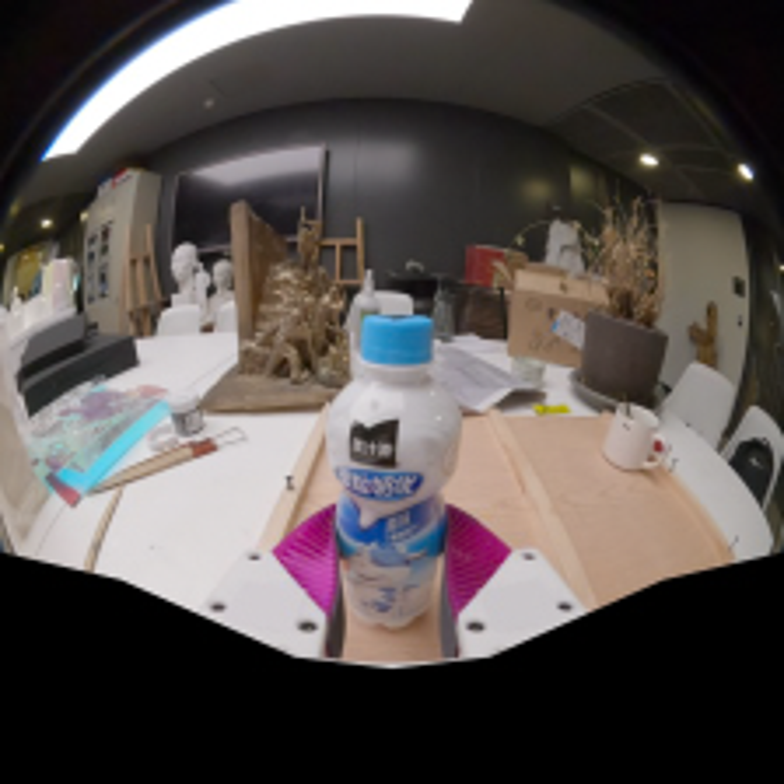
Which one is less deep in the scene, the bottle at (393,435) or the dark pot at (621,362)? the bottle
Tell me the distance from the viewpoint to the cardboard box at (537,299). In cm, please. 81.3 cm
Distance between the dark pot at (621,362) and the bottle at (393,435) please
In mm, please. 619 mm
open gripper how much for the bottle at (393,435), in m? 0.043 m
